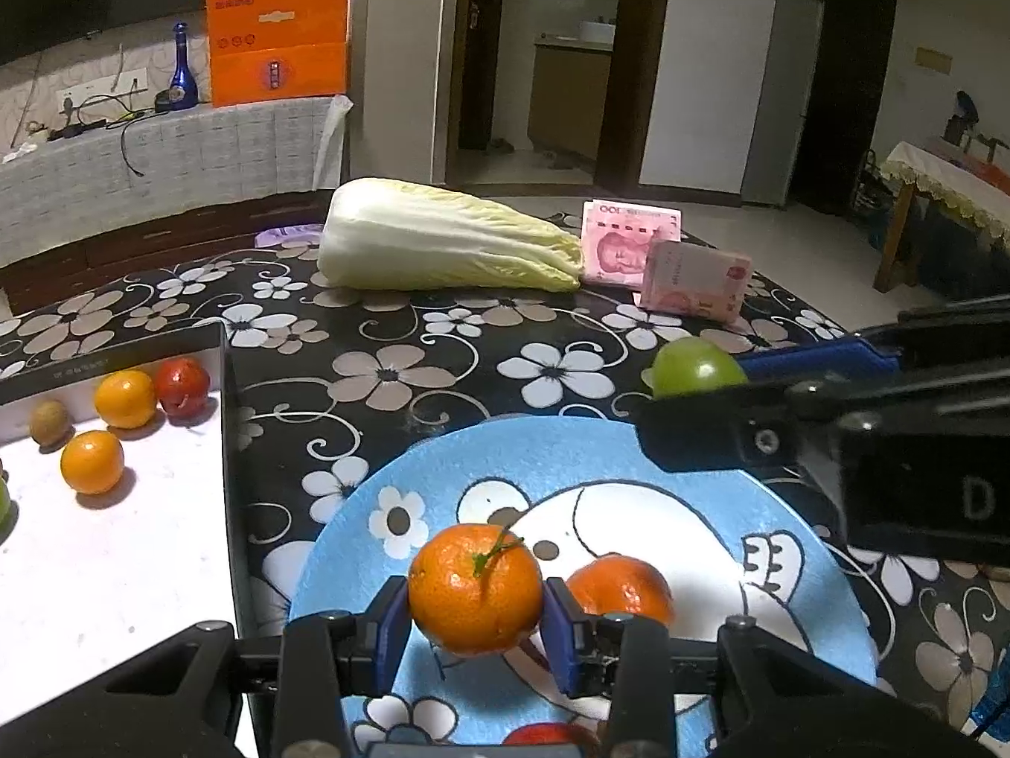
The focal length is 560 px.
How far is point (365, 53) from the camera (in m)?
1.596
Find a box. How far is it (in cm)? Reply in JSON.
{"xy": [310, 68], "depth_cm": 127.5}
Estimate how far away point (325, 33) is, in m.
1.196
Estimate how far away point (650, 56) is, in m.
2.004
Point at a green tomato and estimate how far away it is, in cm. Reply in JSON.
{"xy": [691, 364], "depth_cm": 13.2}
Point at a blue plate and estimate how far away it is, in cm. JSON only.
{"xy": [574, 482], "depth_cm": 24.5}
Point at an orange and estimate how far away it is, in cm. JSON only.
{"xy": [471, 603], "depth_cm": 13.9}
